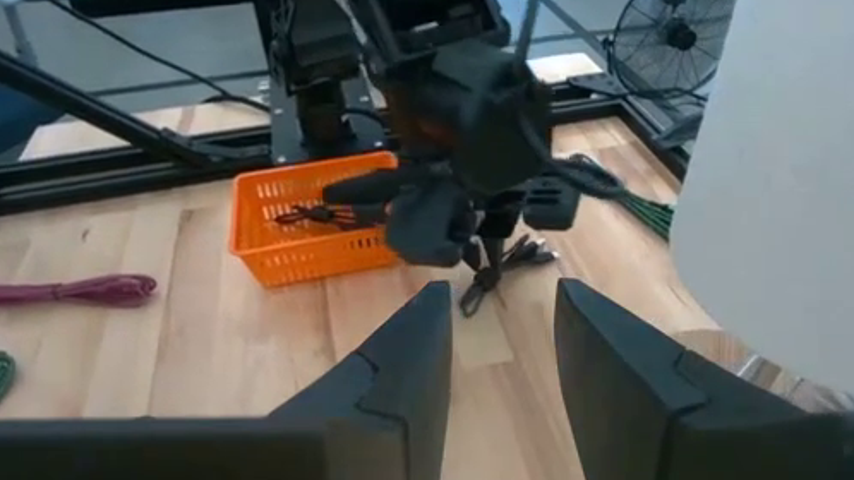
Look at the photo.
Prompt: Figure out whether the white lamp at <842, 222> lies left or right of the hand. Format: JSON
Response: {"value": "right"}

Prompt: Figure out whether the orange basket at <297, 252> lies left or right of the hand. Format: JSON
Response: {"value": "left"}

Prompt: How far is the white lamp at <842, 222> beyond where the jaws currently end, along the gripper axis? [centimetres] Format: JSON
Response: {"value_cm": 7.9}

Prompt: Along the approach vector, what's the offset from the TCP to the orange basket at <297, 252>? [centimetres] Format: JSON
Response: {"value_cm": 31.5}

